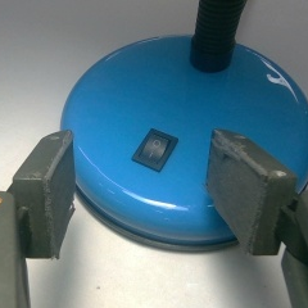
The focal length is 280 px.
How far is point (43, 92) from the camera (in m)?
0.20
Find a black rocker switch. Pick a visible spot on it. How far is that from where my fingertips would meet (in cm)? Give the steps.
Where the fingertips would meet: at (143, 169), depth ≈ 11.2 cm
Black rocker switch: at (154, 149), depth ≈ 13.4 cm
Ahead = object depth - fingertip depth = 13.4 - 11.2 = 2.2 cm
Right of the fingertips ≈ 0.7 cm
Down from the fingertips ≈ -0.9 cm
Distance = √(ahead² + right² + down²) = √(2.2² + 0.7² + (-0.9)²) = 2.5 cm
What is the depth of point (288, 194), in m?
0.07
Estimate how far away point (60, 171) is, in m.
0.08
